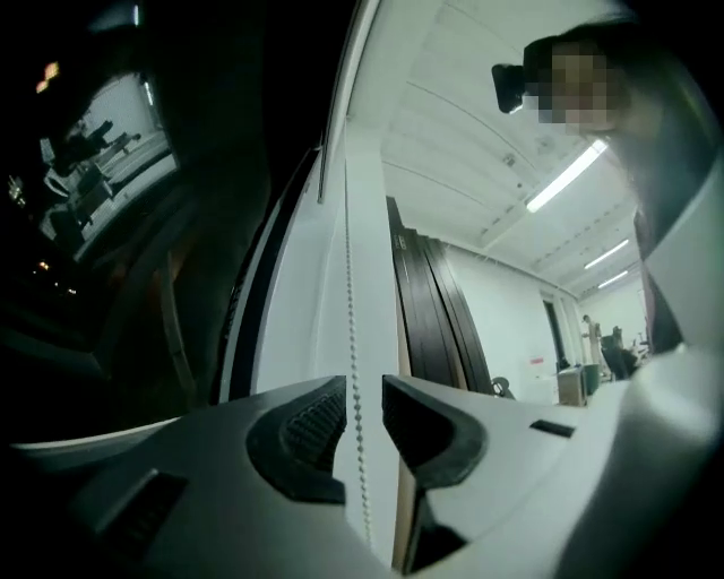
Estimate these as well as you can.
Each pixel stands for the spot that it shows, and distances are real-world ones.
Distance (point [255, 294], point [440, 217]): 246 cm
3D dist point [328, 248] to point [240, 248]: 19 cm
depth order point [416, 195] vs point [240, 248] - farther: Point [416, 195]
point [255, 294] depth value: 25 cm
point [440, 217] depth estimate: 213 cm
